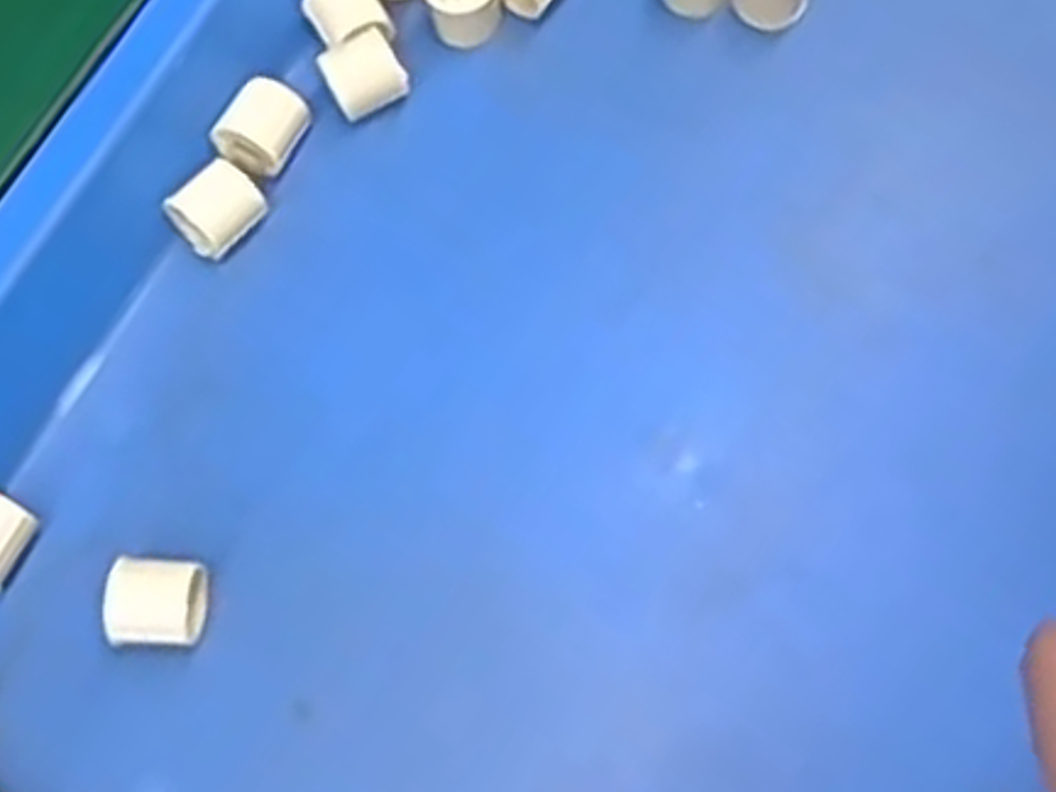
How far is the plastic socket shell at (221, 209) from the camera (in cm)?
40.3
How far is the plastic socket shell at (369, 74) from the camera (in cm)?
41.7
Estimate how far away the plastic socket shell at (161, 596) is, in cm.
35.8
